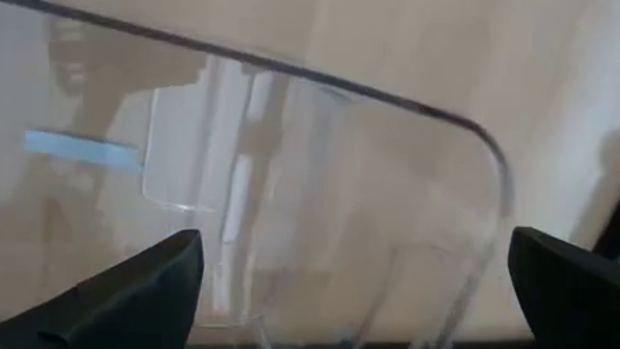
Is the spot at pixel [79, 133] less than 37 cm away from where the picture was taken?
[A] Yes [B] No
-> A
Does the gap between the lens and the spot at pixel [105, 290] exceed 4 cm?
[A] No [B] Yes
-> B
what's the real distance the spot at pixel [608, 335] to the spot at pixel [79, 133]
[A] 10.8 cm [B] 18.8 cm [C] 6.2 cm
-> B
Tell me if the spot at pixel [608, 335] is nearer to the camera than 10 cm.
[A] No [B] Yes
-> B
camera to the spot at pixel [540, 278] longer than camera to the spot at pixel [135, 38]?
[A] No [B] Yes
-> A
Checking: how far is the spot at pixel [267, 108] from my camera right now?
[A] 44.6 cm [B] 20.5 cm [C] 97.0 cm
-> B
How far does the spot at pixel [328, 206] lie from the point of view of this shot?
[A] 64.8 cm [B] 23.3 cm [C] 38.8 cm
-> B
